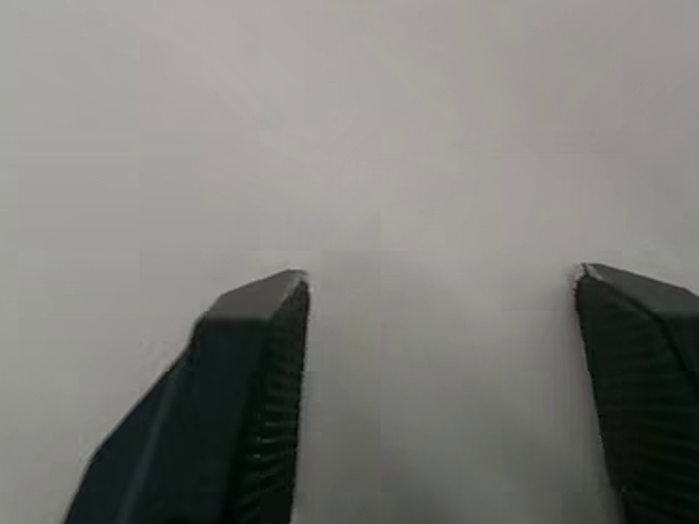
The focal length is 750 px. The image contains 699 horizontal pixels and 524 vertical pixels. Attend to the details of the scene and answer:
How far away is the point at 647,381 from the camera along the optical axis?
75mm

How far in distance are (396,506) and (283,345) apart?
0.028 meters

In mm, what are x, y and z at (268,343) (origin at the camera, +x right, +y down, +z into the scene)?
(-8, 8, 73)

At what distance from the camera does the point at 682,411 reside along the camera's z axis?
0.067 m

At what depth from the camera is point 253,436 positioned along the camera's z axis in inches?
2.61

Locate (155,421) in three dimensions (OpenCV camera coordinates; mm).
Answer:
(-17, 14, 68)

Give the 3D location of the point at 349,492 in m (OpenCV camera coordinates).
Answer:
(0.000, 0.029, 0.094)

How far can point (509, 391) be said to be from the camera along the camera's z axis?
0.096m

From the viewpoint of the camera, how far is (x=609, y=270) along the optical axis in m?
0.089

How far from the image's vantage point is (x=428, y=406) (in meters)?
0.097

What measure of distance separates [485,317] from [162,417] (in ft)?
0.159

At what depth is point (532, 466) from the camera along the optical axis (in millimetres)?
91

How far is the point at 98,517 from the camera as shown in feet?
0.205

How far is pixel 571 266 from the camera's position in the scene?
100mm
